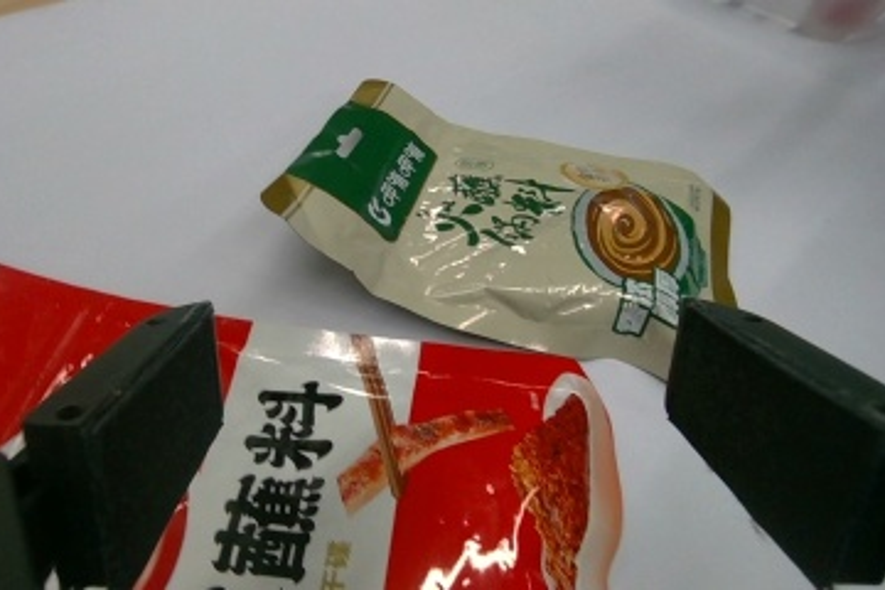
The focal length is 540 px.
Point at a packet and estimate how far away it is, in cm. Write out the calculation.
Location: (539, 242)
Opposite edges: (290, 166), (734, 296)
Apparent span = sqrt((734 - 290)**2 + (296 - 166)**2) = 463 px
Real span ~ 17.8 cm
Distance = focal length * real span / apparent span = 540 * 17.8 / 463 = 20.8 cm
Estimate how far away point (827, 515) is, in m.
0.066
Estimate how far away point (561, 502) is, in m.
0.141
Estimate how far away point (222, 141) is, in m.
0.255
